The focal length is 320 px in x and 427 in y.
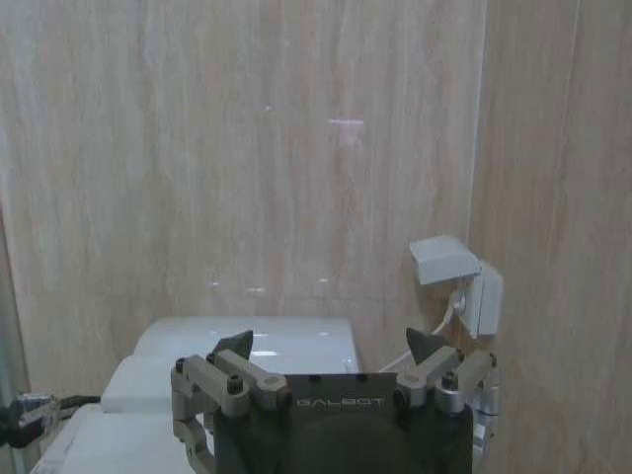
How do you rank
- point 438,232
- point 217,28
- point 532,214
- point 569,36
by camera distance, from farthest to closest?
point 438,232 → point 217,28 → point 532,214 → point 569,36

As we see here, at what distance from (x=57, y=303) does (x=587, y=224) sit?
3.299 ft

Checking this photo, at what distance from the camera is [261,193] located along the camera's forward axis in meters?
0.690

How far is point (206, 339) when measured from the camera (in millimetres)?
598

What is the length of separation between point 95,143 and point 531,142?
82.7 cm

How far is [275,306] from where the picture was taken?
28.88 inches

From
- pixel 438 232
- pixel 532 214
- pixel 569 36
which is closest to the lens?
pixel 569 36

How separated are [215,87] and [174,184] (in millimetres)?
179

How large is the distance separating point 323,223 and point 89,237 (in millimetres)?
522

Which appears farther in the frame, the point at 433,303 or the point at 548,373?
the point at 433,303

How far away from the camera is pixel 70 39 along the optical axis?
25.20 inches

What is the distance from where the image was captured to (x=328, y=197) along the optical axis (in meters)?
0.692

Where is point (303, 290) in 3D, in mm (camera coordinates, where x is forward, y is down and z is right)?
(728, 82, -35)

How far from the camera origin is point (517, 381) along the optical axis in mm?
524

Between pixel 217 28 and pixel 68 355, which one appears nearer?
pixel 217 28

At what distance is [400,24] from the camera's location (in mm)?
634

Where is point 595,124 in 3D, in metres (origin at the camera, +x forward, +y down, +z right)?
(0.386, -0.108, 0.337)

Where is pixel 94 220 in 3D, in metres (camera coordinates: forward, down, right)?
(0.700, -0.036, -0.497)

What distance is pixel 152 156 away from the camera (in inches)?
26.65

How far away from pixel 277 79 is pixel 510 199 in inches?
18.39

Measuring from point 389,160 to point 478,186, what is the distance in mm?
185

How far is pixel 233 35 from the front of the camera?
2.093 ft

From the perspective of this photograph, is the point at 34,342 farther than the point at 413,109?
Yes
